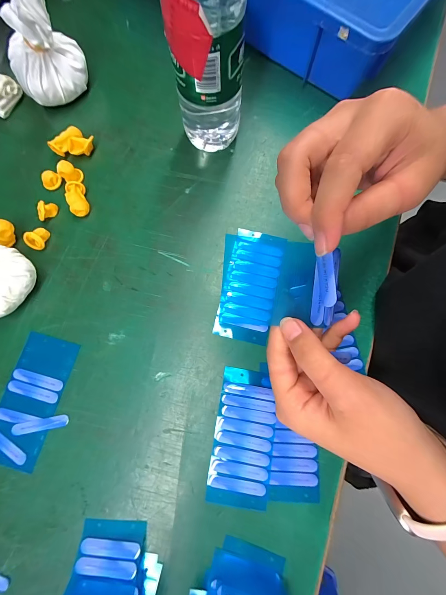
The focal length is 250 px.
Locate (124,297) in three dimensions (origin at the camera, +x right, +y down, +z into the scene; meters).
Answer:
(-0.105, 0.000, 0.269)

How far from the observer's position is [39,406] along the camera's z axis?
0.25 meters

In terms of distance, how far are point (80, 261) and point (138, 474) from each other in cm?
22.3

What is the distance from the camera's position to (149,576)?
214 millimetres

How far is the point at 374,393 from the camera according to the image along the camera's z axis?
135mm

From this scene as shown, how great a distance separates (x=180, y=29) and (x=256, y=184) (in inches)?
5.68

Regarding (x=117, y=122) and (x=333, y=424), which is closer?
(x=333, y=424)

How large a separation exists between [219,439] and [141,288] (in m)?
0.17

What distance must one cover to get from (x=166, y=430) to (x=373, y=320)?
0.23m

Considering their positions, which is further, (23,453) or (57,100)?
(57,100)

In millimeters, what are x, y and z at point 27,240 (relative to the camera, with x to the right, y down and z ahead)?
(-208, -61, 271)

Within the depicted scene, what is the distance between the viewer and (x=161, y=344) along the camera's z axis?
0.853 ft

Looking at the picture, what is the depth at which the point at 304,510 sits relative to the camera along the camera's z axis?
0.23 metres

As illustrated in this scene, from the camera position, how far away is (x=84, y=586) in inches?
8.02

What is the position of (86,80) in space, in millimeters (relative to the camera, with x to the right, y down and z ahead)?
(-165, -261, 305)

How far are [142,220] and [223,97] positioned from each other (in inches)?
5.66

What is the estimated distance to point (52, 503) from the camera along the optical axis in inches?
9.08

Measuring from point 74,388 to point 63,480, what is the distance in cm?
8.1

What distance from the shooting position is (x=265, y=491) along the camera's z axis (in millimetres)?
231

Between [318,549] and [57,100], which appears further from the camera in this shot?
[57,100]

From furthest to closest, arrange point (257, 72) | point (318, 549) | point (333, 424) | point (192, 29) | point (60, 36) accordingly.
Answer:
point (257, 72) > point (60, 36) > point (318, 549) > point (192, 29) > point (333, 424)

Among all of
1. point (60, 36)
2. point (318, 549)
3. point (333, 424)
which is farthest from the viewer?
point (60, 36)

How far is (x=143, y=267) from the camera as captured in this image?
10.88 inches
